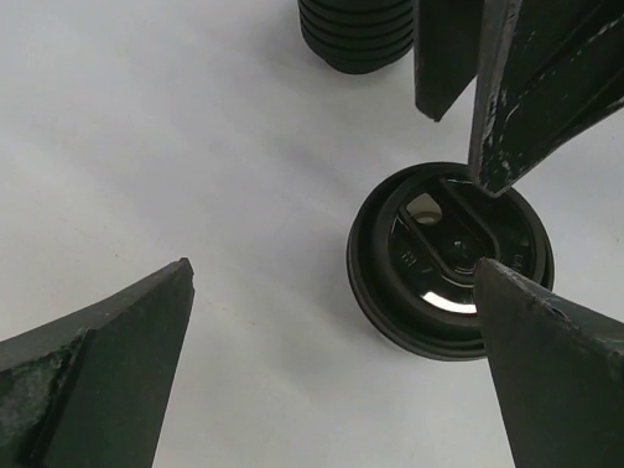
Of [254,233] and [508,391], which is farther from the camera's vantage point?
[254,233]

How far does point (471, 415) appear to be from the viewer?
0.275 m

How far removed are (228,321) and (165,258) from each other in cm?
6.0

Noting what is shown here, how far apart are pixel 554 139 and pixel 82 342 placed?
14.1 centimetres

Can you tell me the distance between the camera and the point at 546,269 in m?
0.197

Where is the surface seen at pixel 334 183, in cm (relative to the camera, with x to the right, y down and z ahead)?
(1.6, -3.4, 33.0)

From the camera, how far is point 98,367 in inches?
3.74

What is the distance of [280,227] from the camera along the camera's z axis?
0.321 metres

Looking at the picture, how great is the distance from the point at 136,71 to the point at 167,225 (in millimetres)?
133

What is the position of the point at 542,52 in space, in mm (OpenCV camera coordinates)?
(66, -52, 133)

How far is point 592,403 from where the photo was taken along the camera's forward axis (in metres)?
0.081

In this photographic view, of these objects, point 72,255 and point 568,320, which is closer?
point 568,320

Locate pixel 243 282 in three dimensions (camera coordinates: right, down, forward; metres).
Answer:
(-0.043, 0.031, 0.310)

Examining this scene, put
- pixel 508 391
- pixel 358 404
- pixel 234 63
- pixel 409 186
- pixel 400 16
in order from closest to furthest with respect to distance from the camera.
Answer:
pixel 508 391 → pixel 409 186 → pixel 358 404 → pixel 400 16 → pixel 234 63

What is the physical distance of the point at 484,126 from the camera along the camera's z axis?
0.145 metres

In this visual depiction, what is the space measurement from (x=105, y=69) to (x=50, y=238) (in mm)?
137

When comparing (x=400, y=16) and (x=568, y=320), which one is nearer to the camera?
(x=568, y=320)

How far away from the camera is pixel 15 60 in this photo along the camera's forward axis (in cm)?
37.9

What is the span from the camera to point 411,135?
340 mm

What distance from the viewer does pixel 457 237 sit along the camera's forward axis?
0.201 m

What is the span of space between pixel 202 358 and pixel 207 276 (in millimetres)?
50

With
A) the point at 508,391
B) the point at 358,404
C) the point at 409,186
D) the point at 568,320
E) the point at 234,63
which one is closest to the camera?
the point at 568,320

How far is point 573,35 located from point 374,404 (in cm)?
21.9
